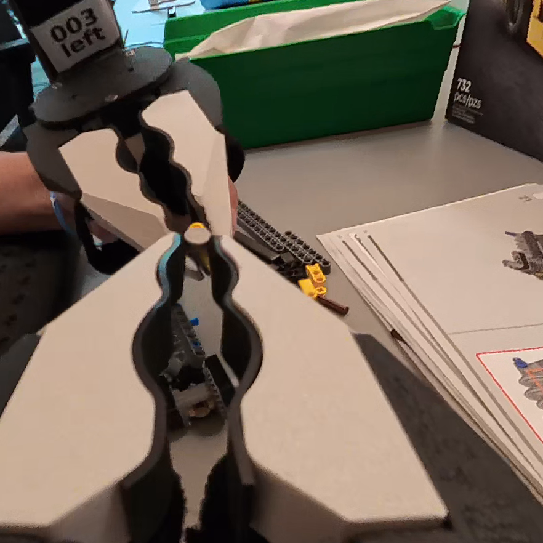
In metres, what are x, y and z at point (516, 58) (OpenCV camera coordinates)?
(0.200, -0.179, 0.468)

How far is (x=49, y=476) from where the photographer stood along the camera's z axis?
64mm

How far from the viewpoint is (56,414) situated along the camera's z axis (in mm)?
73

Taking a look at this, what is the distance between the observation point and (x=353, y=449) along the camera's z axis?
7.4 cm

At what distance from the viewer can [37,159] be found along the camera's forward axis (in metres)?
0.208

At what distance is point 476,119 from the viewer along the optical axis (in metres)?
0.524

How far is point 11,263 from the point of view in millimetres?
352

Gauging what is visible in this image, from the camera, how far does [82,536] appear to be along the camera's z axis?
61 millimetres

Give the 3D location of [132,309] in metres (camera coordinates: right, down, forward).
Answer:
(-0.030, 0.008, 0.098)

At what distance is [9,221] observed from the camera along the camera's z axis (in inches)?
14.74

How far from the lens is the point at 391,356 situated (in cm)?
9.3

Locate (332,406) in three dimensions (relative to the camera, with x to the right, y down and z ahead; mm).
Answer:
(9, 22, 82)
